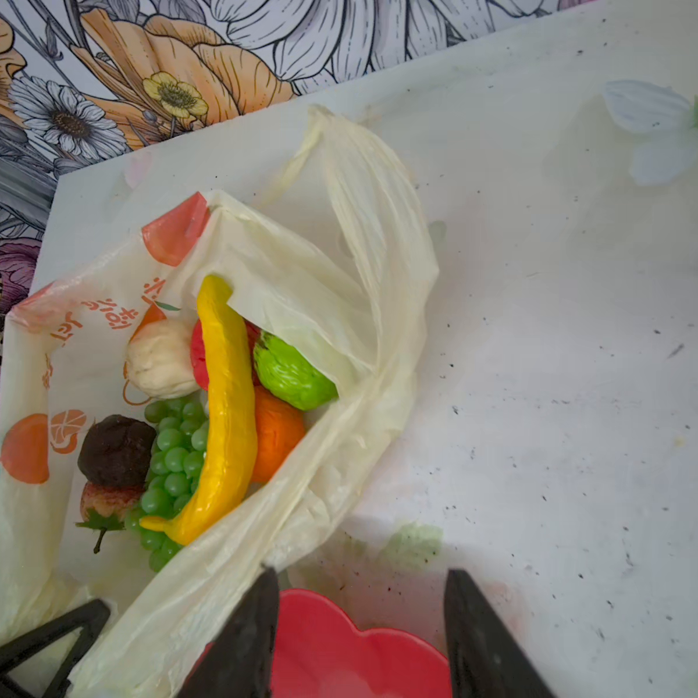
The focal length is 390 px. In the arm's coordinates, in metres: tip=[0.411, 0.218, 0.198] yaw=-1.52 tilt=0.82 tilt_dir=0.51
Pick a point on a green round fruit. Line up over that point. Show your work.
Green round fruit: at (292, 374)
Spot straight below the gripper: (479, 516)
Gap right in the image ~ -0.108 m
Gap up in the image ~ 0.088 m
Image right, in the arm's axes = (cos(yaw), sin(yaw)) = (cos(-1.52), sin(-1.52)) = (0.051, -0.999)
Image up, in the arm's axes = (-sin(yaw), cos(yaw)) = (0.999, 0.051)
Move = gap right * image right + gap up * image up = -0.108 * (0.051, -0.999) + 0.088 * (0.999, 0.051) = (0.082, 0.112) m
Goal = tip + move = (0.411, 0.218) + (0.082, 0.112) = (0.493, 0.330) m
Length of the move = sqrt(0.082**2 + 0.112**2) = 0.139 m
Lined up before moving (within 0.02 m)? 0.139 >= 0.02, so no
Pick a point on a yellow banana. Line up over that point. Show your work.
Yellow banana: at (225, 417)
Spot straight below the gripper: (479, 516)
Gap right in the image ~ -0.146 m
Gap up in the image ~ 0.059 m
Image right, in the arm's axes = (cos(yaw), sin(yaw)) = (cos(-1.52), sin(-1.52)) = (0.051, -0.999)
Image up, in the arm's axes = (-sin(yaw), cos(yaw)) = (0.999, 0.051)
Move = gap right * image right + gap up * image up = -0.146 * (0.051, -0.999) + 0.059 * (0.999, 0.051) = (0.051, 0.149) m
Goal = tip + move = (0.411, 0.218) + (0.051, 0.149) = (0.462, 0.367) m
Length of the move = sqrt(0.051**2 + 0.149**2) = 0.157 m
Lined up before moving (within 0.02 m)? 0.157 >= 0.02, so no
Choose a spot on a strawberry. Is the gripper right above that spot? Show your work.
Strawberry: at (104, 502)
Spot straight below the gripper: (479, 516)
Gap right in the image ~ -0.280 m
Gap up in the image ~ 0.006 m
Image right, in the arm's axes = (cos(yaw), sin(yaw)) = (cos(-1.52), sin(-1.52)) = (0.051, -0.999)
Image up, in the arm's axes = (-sin(yaw), cos(yaw)) = (0.999, 0.051)
Move = gap right * image right + gap up * image up = -0.280 * (0.051, -0.999) + 0.006 * (0.999, 0.051) = (-0.008, 0.280) m
Goal = tip + move = (0.411, 0.218) + (-0.008, 0.280) = (0.403, 0.498) m
Length of the move = sqrt((-0.008)**2 + 0.280**2) = 0.280 m
Lined up (within 0.02 m)? 0.280 >= 0.02, so no
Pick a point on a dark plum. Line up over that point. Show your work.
Dark plum: at (114, 449)
Spot straight below the gripper: (479, 516)
Gap right in the image ~ -0.264 m
Gap up in the image ~ 0.044 m
Image right, in the arm's axes = (cos(yaw), sin(yaw)) = (cos(-1.52), sin(-1.52)) = (0.051, -0.999)
Image up, in the arm's axes = (-sin(yaw), cos(yaw)) = (0.999, 0.051)
Move = gap right * image right + gap up * image up = -0.264 * (0.051, -0.999) + 0.044 * (0.999, 0.051) = (0.030, 0.266) m
Goal = tip + move = (0.411, 0.218) + (0.030, 0.266) = (0.441, 0.484) m
Length of the move = sqrt(0.030**2 + 0.266**2) = 0.268 m
Lined up before moving (within 0.02 m)? 0.268 >= 0.02, so no
